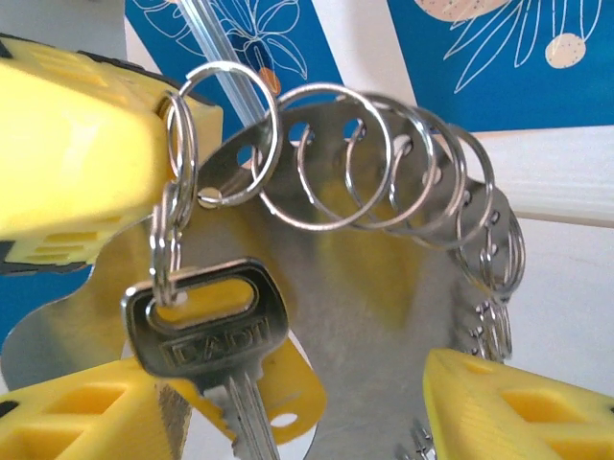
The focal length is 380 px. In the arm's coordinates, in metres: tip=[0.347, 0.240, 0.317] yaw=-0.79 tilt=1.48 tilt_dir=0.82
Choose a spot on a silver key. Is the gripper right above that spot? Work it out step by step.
Silver key: pixel (206, 331)
Going straight down, the gripper lands at: (310, 364)
Gap right in the picture ≈ -0.006 m
Gap up in the picture ≈ -0.016 m, after correcting for the viewing angle (in raw pixels, the point is above the landing spot)
Picture right, in the arm's axes = (cos(yaw), sin(yaw)) = (cos(-0.79), sin(-0.79)) = (0.704, -0.710)
Picture up, in the arm's axes = (-sin(yaw), cos(yaw)) = (0.710, 0.704)
Move = gap right × picture right + gap up × picture up = -0.006 × (0.704, -0.710) + (-0.016) × (0.710, 0.704) = (-0.016, -0.007) m
New position = tip + move = (0.347, 0.240) + (-0.016, -0.007) = (0.331, 0.233) m
Length of the move = √((-0.016)² + (-0.007)²) = 0.017 m
Lined up (within 0.02 m)? 0.017 < 0.02, so yes
